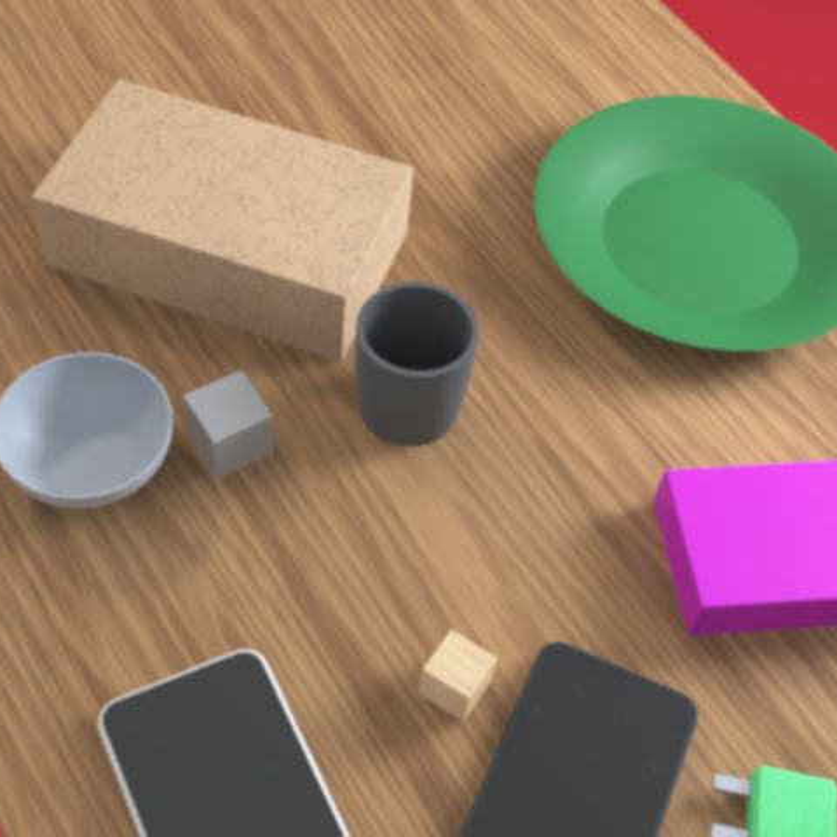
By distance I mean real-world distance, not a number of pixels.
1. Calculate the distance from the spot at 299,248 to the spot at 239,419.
approx. 9.7 centimetres
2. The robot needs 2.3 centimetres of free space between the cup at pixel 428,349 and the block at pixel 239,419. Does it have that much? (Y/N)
Y
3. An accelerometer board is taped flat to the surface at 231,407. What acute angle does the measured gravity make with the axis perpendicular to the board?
approx. 0 deg
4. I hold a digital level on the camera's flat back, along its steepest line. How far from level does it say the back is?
approx. 36 deg
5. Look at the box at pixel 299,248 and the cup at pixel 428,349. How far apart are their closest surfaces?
approx. 1.4 centimetres
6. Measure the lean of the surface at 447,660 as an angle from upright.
approx. 90 deg
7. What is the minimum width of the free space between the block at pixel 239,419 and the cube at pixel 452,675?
approx. 13.3 centimetres
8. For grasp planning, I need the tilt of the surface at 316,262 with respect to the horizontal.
approx. 0 deg
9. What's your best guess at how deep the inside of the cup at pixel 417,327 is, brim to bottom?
approx. 5.8 centimetres
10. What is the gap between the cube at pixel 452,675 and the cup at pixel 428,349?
approx. 11.0 centimetres
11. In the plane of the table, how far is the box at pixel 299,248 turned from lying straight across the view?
approx. 20 deg
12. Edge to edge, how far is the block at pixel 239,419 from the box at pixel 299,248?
approx. 4.6 centimetres
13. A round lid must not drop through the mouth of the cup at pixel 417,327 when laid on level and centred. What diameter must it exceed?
approx. 5.2 centimetres
